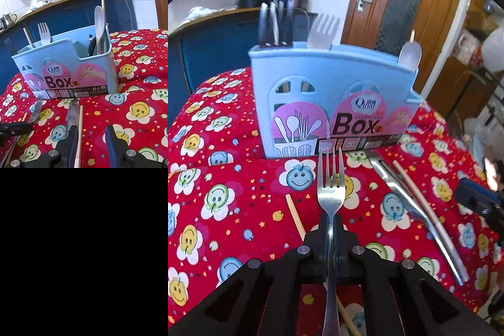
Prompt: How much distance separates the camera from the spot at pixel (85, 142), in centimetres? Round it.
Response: 15 cm

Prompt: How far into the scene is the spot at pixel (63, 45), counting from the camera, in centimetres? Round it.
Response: 18 cm

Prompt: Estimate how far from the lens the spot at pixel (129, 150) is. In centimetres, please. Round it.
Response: 8 cm

